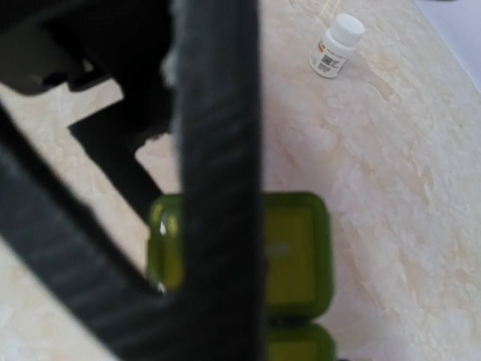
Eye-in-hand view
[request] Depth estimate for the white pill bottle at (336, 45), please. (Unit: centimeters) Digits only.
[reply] 33.4
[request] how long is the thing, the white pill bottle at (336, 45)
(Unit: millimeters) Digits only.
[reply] 64
